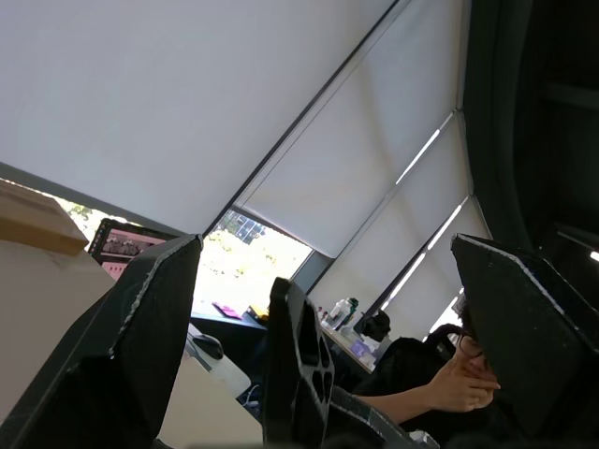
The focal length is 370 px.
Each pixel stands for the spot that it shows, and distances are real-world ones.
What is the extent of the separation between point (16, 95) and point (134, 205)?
0.381 meters

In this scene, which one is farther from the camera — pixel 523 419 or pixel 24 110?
pixel 24 110

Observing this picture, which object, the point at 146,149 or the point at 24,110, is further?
the point at 146,149

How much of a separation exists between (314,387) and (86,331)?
6.8cm

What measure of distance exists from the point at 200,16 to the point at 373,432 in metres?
0.883

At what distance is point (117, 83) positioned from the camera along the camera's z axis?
2.420 ft

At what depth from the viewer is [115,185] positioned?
0.857m

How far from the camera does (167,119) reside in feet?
2.897

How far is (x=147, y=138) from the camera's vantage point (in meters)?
0.865

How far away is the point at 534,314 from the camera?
7.0 cm

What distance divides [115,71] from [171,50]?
134 mm

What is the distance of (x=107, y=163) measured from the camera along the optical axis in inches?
31.83

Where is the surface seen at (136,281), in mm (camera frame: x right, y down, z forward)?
(-31, 12, 70)

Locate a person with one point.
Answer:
(441, 374)

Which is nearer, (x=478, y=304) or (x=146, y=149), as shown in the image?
(x=478, y=304)

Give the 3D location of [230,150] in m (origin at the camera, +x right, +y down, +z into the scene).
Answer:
(-0.211, -0.207, 1.126)

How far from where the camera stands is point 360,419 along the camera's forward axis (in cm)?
13.1

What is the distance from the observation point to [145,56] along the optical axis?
75.4 centimetres
